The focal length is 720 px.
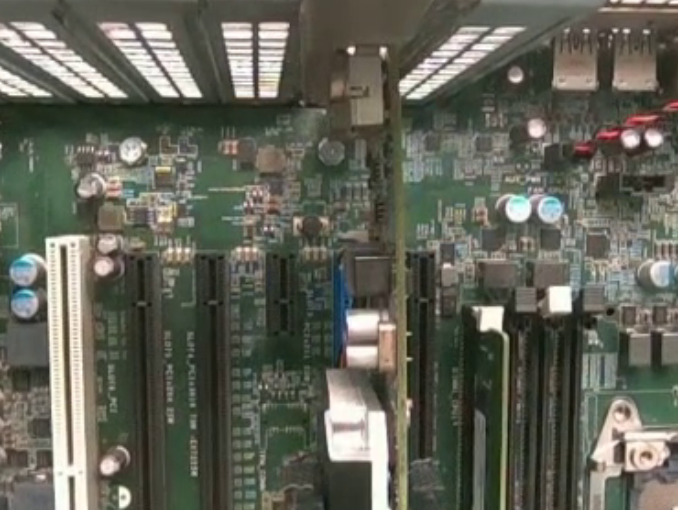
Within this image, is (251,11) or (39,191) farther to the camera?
(39,191)

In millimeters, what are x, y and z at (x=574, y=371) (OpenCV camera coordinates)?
(73, 36, 226)

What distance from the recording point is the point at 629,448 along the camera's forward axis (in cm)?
22.9

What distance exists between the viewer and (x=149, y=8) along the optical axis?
0.362 feet

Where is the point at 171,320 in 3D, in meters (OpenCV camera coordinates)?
(-0.050, 0.020, 0.215)

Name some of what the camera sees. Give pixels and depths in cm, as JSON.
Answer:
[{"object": "green board", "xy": [237, 369], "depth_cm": 21.8}, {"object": "gpu", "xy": [356, 466], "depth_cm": 12.7}]

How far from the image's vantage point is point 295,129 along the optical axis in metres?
0.216

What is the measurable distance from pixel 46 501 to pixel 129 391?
4.1cm

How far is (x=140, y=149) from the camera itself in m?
0.211

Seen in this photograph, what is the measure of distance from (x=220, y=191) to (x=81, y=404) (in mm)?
73

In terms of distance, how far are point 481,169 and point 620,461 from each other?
0.340 feet

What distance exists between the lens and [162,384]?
215 millimetres

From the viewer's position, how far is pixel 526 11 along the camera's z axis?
11.5cm

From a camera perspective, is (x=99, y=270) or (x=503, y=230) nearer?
(x=99, y=270)

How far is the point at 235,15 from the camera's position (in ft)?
0.376

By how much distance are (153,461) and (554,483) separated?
0.126 metres

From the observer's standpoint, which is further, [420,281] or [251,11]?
[420,281]

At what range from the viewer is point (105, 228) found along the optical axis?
0.211 metres
